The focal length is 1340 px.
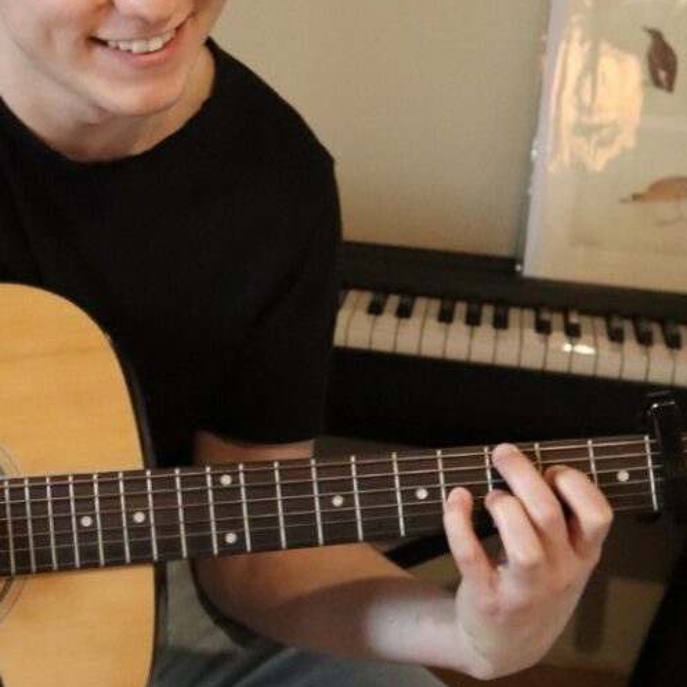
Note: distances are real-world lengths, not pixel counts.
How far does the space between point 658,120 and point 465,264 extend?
311 millimetres

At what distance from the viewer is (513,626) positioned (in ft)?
3.42

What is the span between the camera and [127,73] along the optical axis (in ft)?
3.30

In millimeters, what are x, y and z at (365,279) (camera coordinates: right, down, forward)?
(28, -83, 1750)

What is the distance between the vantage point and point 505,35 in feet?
5.99

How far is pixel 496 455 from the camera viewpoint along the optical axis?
3.23 feet

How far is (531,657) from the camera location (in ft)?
3.54

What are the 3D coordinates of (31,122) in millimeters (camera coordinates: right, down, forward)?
(-268, -190, 1130)

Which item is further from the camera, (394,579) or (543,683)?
(543,683)

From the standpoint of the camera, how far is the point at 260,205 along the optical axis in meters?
1.19

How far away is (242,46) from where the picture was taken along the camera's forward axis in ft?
6.18

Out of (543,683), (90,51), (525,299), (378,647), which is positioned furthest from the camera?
(543,683)

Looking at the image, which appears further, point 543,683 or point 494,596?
point 543,683

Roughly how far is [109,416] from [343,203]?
0.95 meters

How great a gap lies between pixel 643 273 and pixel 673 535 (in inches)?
17.8

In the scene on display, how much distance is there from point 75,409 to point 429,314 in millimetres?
692

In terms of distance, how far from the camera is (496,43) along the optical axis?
183 cm

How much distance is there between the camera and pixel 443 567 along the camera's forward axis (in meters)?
2.15

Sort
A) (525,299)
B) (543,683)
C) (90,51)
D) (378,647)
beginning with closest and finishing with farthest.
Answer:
1. (90,51)
2. (378,647)
3. (525,299)
4. (543,683)

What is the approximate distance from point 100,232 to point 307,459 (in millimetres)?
270

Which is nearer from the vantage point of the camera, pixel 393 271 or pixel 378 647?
pixel 378 647

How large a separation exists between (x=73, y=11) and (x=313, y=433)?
0.46 metres

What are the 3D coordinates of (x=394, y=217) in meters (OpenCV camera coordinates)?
(0.07, -0.18, 1.93)
